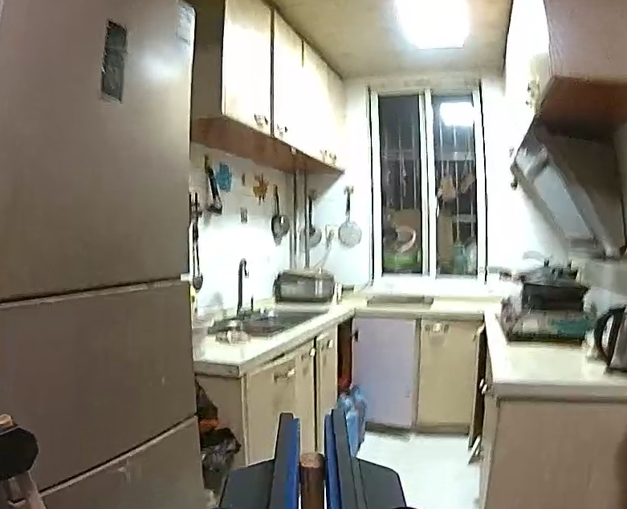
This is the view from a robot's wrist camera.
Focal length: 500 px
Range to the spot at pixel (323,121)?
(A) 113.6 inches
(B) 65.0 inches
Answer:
A
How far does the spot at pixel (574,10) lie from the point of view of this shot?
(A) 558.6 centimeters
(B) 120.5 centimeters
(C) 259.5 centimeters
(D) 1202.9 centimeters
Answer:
B
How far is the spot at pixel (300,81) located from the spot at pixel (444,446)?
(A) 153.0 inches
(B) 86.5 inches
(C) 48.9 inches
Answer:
B
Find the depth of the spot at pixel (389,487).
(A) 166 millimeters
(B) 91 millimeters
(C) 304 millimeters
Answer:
B
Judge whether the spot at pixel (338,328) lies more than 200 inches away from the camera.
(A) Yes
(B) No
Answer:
B
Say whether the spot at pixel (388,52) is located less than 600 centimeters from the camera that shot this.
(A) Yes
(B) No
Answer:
A
